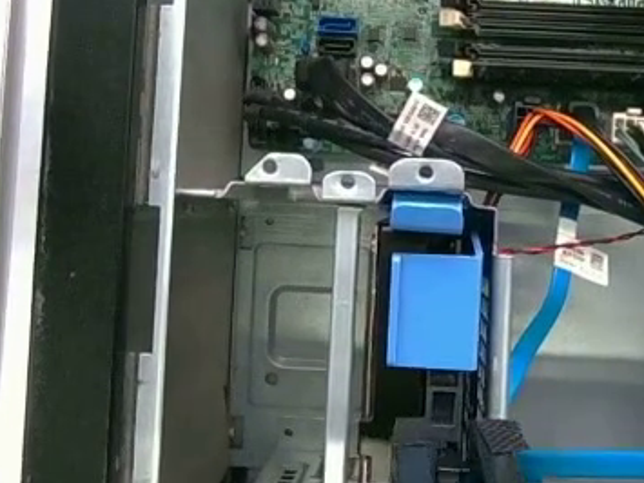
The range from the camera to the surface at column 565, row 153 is 271 millimeters.
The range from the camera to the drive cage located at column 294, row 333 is 329 millimeters.
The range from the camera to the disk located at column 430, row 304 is 165 millimeters.
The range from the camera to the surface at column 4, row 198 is 348 millimeters.
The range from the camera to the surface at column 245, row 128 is 306 millimeters.
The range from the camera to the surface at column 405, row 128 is 236 millimeters.
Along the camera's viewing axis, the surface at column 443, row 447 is 169 millimeters out.
